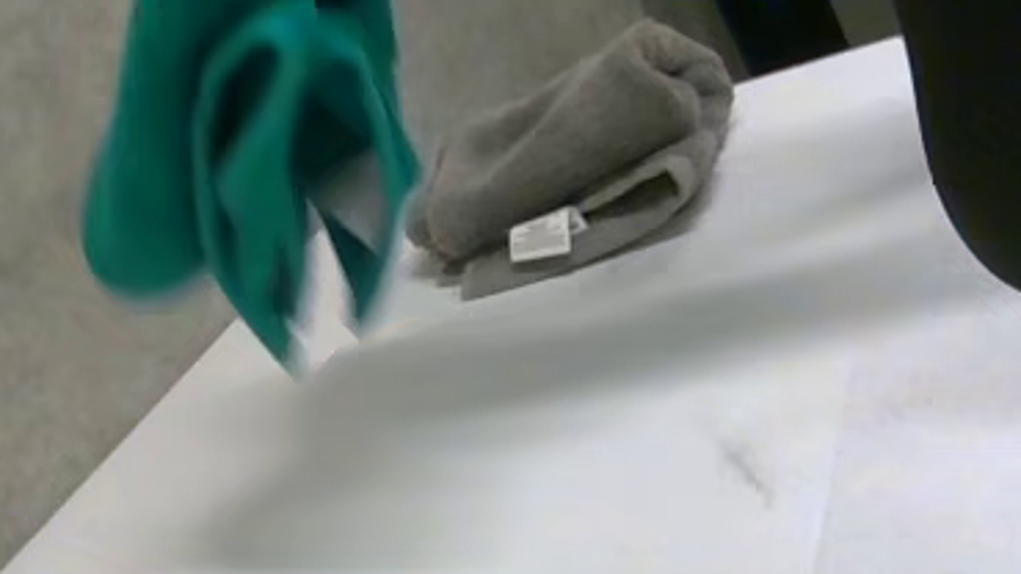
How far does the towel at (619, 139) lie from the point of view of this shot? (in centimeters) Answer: The towel at (619, 139) sits about 63.7 cm away.
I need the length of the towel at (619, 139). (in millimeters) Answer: About 224 mm, I think.
